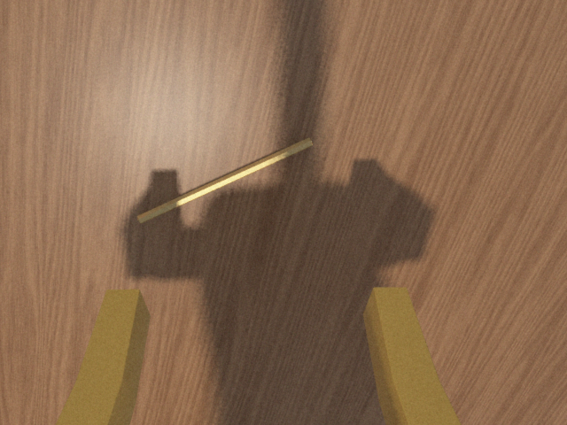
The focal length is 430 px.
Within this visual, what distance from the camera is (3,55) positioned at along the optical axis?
0.510ft

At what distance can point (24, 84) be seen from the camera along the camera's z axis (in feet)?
0.527

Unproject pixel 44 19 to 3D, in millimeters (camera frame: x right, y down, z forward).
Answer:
(-88, -71, 153)

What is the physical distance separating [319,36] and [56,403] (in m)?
0.230

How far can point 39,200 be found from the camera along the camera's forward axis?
0.181 m

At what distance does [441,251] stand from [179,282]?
5.23 inches

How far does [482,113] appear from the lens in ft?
0.642

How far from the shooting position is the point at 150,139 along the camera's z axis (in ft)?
0.582

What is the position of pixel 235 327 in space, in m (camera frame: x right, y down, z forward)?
(-0.025, 0.060, 0.225)

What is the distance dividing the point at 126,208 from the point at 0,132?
58 millimetres

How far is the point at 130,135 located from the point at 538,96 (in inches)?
6.98

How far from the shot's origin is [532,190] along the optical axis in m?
0.217

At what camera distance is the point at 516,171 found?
0.211 metres

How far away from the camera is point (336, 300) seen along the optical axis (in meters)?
0.227

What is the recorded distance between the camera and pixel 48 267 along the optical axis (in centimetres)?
19.4

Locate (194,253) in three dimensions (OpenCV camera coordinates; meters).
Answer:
(-0.043, 0.020, 0.203)
